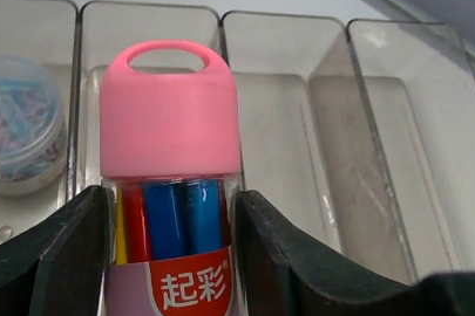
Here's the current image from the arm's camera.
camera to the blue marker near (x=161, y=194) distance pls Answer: 4.8 inches
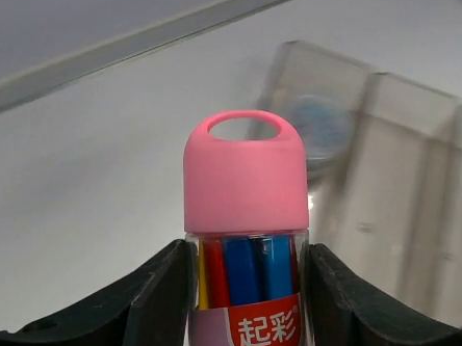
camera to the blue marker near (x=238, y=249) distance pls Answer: 4.8 inches
